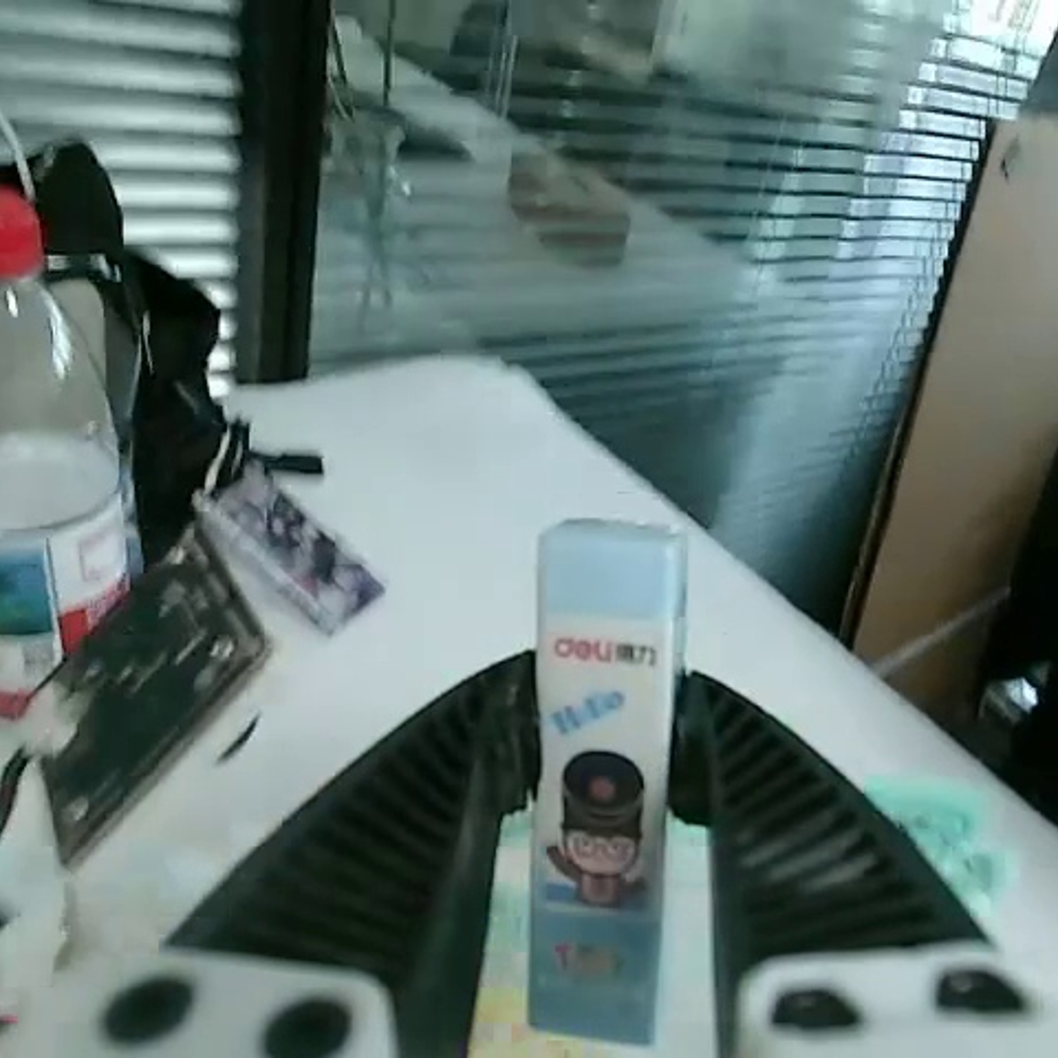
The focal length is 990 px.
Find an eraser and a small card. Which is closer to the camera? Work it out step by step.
Eraser: at (607, 596), depth ≈ 12.5 cm
Small card: at (287, 552), depth ≈ 52.1 cm
Depths: 12.5 < 52.1
Closer to the camera: eraser
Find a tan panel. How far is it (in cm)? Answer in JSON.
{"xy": [1028, 375], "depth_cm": 121.3}
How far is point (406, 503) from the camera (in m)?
0.617
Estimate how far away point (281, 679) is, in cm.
47.6
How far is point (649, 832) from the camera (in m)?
0.130
